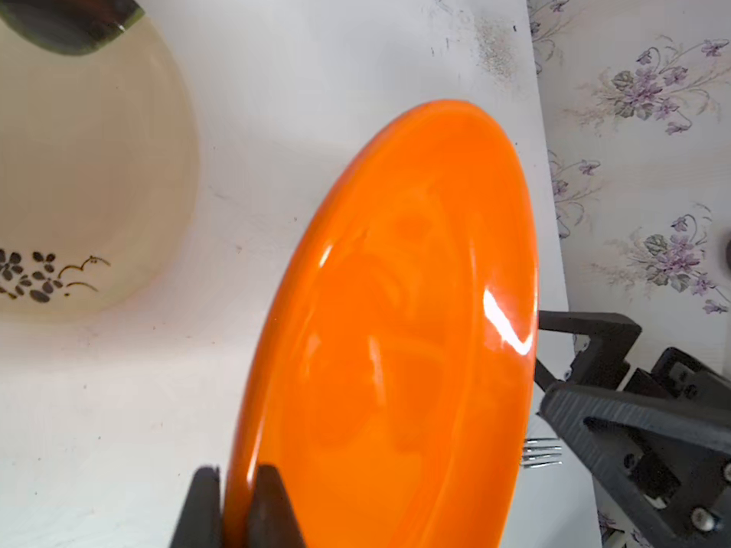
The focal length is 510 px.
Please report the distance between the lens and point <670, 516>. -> The depth of point <670, 516> is 25.8 centimeters.
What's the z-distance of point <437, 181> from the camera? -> The depth of point <437, 181> is 15.1 centimeters.
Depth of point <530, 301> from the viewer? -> The z-distance from the camera to point <530, 301> is 19.7 centimeters.
